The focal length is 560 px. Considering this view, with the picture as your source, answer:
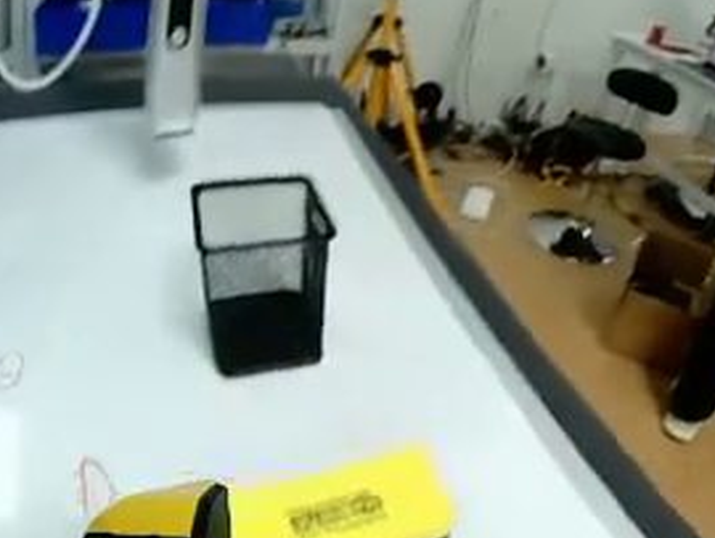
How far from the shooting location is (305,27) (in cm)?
197.7

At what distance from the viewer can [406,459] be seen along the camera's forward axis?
26.9cm

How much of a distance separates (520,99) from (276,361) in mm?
2899

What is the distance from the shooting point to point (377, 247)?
47.1cm

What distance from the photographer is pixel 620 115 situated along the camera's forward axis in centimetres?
292.8

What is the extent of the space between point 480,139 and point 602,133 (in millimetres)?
1026

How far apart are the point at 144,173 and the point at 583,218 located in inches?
79.08

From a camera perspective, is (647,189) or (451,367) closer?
(451,367)

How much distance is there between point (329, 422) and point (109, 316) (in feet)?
0.588

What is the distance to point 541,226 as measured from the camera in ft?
6.962

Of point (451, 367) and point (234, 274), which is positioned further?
point (451, 367)

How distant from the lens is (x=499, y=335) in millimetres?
394

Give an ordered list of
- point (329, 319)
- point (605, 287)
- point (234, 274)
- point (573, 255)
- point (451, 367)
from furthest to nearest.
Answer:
point (573, 255) → point (605, 287) → point (329, 319) → point (451, 367) → point (234, 274)

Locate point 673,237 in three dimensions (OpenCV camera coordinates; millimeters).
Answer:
(962, -98, 1514)

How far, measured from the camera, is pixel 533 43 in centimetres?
272.8

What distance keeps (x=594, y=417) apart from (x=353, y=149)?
1.332 ft

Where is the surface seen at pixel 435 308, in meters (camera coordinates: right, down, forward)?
(0.058, 0.029, 0.412)

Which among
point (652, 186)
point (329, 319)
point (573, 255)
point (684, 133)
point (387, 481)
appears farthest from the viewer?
point (684, 133)

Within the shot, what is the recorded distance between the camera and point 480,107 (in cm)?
287.3

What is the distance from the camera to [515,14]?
8.553ft

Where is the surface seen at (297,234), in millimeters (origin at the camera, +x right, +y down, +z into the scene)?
(-40, -22, 365)

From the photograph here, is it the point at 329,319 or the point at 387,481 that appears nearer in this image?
the point at 387,481

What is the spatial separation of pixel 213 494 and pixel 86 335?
303 mm
